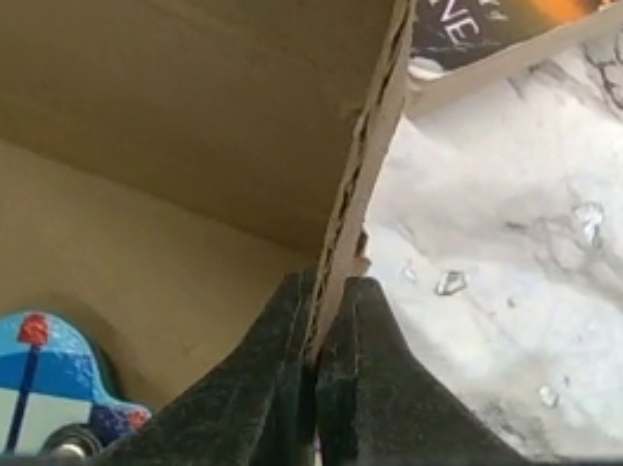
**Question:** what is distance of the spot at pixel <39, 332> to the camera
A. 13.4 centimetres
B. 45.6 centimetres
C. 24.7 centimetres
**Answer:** C. 24.7 centimetres

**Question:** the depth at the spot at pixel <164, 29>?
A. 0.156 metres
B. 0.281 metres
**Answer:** A. 0.156 metres

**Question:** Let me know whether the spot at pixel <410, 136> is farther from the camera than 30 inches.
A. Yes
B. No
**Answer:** B. No

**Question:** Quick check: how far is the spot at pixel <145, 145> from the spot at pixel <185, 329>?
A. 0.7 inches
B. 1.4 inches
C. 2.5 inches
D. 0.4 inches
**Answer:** C. 2.5 inches

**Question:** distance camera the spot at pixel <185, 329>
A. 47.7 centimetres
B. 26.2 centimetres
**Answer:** B. 26.2 centimetres

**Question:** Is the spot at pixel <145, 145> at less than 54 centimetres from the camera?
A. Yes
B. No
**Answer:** A. Yes

